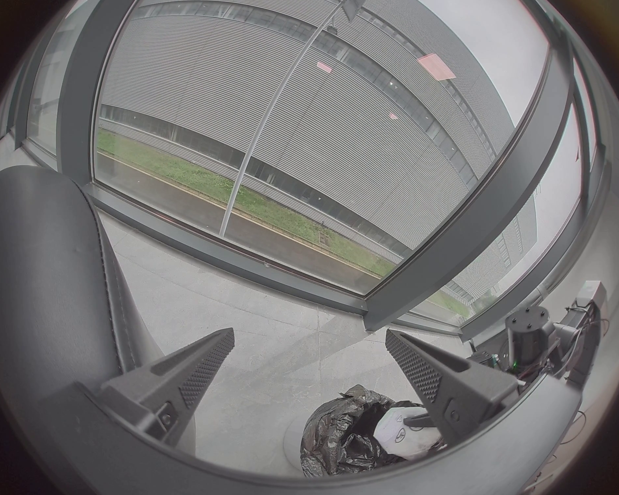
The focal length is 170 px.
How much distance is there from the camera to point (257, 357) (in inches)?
14.73

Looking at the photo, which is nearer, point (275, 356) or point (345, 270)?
point (275, 356)

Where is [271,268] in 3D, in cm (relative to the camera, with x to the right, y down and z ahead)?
(-12.4, 7.0, 55.2)

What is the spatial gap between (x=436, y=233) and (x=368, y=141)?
1.382 ft

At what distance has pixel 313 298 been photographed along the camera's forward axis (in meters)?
0.58

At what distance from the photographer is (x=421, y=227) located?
1.726 feet

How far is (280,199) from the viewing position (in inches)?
18.35

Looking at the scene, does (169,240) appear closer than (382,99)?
No

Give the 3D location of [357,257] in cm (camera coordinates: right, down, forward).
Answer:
(17.9, 3.8, 61.6)

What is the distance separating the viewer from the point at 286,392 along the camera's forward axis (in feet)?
1.13

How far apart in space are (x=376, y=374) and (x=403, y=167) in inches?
26.98

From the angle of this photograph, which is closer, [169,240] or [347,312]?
[169,240]

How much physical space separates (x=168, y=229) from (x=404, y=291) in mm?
816

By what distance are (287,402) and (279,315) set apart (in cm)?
24.4

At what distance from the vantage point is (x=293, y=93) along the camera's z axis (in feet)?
0.98

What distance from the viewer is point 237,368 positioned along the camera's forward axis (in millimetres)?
331

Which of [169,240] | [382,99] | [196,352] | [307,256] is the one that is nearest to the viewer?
[196,352]

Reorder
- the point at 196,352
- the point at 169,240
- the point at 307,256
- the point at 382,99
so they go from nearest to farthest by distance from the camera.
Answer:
the point at 196,352
the point at 382,99
the point at 169,240
the point at 307,256

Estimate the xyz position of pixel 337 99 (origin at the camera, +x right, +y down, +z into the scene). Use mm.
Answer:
(64, -336, 308)

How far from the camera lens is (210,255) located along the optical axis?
0.46 metres

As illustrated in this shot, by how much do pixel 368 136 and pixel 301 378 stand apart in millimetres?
649

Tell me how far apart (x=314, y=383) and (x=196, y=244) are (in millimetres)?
527

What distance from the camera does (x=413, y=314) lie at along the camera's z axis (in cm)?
79.6
